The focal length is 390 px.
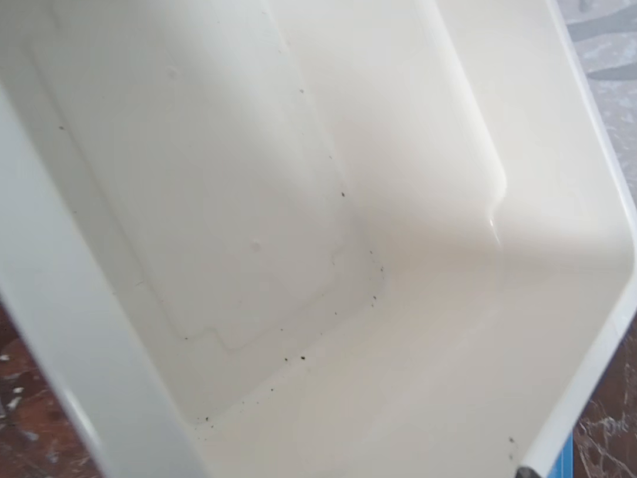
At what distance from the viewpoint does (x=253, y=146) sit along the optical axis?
0.279 metres

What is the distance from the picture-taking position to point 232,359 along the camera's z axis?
9.50 inches

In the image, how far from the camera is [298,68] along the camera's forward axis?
0.303m

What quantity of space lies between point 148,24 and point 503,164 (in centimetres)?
22.7

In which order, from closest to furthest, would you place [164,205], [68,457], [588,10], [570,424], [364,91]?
[570,424] < [68,457] < [164,205] < [364,91] < [588,10]

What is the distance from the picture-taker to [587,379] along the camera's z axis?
14.3cm

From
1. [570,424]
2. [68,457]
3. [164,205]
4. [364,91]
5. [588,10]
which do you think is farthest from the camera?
[588,10]

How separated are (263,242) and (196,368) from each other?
84 mm

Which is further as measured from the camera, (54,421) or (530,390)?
(54,421)

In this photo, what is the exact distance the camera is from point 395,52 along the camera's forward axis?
24.6 centimetres

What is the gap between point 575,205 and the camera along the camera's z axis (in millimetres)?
201

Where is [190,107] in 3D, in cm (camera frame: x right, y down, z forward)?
(-7.9, -7.6, 26.2)

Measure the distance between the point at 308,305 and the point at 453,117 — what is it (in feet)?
0.479

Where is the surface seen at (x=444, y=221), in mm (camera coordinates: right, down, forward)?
(85, -10, 261)

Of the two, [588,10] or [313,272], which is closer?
[313,272]

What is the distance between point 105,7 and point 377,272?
232mm

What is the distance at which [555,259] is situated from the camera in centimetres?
21.3

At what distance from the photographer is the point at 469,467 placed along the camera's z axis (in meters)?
0.128

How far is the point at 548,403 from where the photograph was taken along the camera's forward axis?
0.136 m

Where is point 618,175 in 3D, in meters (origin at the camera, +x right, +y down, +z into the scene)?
(0.148, -0.029, 0.185)

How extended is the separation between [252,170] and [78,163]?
0.317ft

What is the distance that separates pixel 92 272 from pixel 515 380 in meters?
0.154

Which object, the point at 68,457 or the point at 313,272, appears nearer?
the point at 68,457
